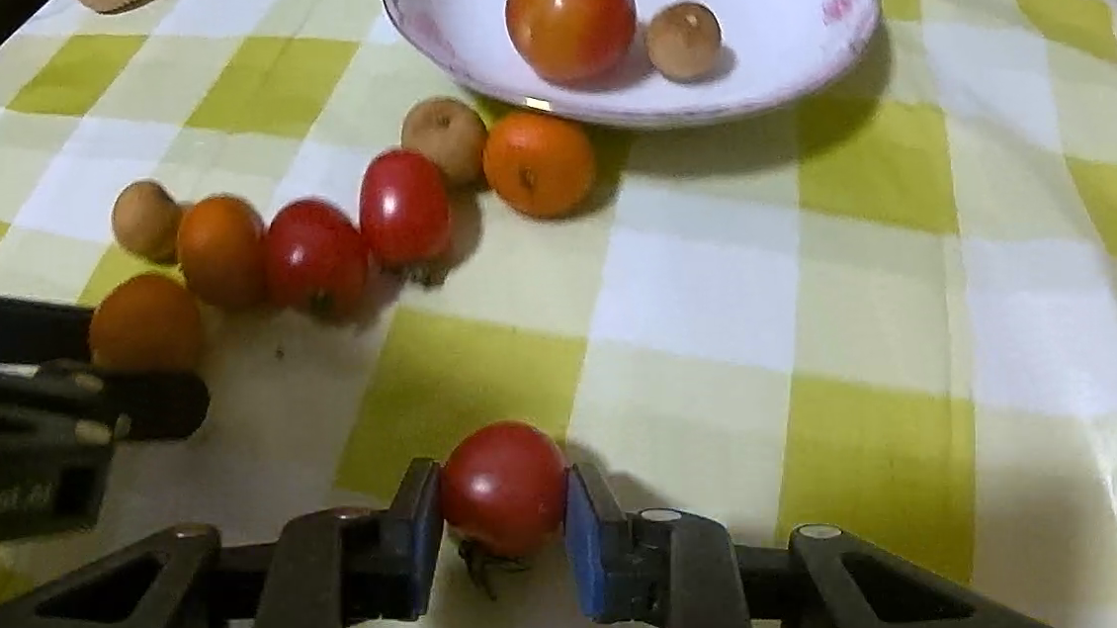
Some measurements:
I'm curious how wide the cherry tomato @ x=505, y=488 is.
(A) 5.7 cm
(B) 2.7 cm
(B) 2.7 cm

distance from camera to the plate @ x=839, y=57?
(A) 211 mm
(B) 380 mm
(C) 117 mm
(A) 211 mm

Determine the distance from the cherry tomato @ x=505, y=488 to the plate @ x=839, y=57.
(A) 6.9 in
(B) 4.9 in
(A) 6.9 in

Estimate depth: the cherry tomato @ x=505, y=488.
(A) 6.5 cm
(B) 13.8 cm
(B) 13.8 cm

